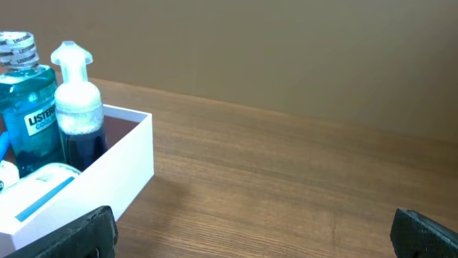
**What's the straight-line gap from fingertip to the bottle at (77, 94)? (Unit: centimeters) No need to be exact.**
My estimate: 28 cm.

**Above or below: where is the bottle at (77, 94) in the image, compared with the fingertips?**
The bottle at (77, 94) appears above the fingertips in the image.

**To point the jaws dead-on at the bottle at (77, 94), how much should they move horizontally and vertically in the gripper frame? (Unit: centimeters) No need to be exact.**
It's 19 cm left and 3 cm down in the gripper's frame.

